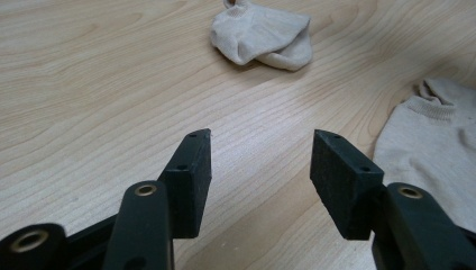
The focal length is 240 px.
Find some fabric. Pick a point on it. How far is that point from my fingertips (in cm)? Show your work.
Where the fingertips would meet: pixel (258, 151), depth ≈ 11.4 cm
Fabric: pixel (259, 33), depth ≈ 20.8 cm
Ahead = object depth - fingertip depth = 20.8 - 11.4 = 9.4 cm
Right of the fingertips ≈ 0.9 cm
Down from the fingertips ≈ -9.5 cm
Total distance = sqrt(ahead^2 + right^2 + down^2) = sqrt(9.4^2 + 0.9^2 + (-9.5)^2) = 13.4 cm
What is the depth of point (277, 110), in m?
0.19
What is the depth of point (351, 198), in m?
0.07
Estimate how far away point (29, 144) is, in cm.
15.1
